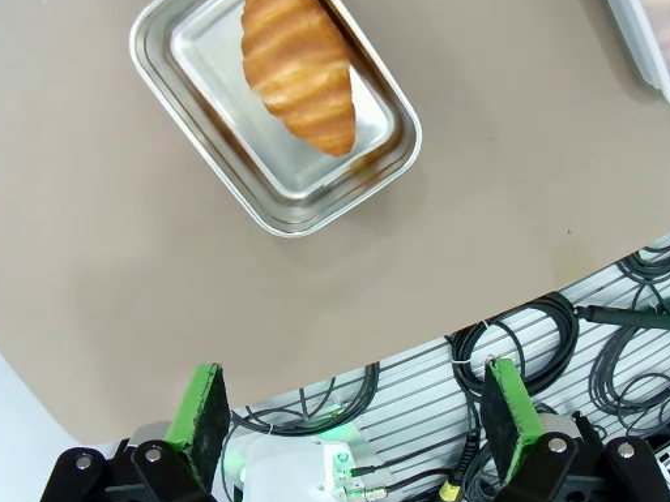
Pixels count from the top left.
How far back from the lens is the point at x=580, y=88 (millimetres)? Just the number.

325

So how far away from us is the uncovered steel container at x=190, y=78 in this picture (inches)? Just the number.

12.7

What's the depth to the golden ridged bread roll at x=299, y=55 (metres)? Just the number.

0.276

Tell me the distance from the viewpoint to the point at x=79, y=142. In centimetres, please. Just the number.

34.2

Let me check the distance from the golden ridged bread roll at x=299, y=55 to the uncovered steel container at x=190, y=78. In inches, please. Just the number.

3.9

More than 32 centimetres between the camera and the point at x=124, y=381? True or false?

True.

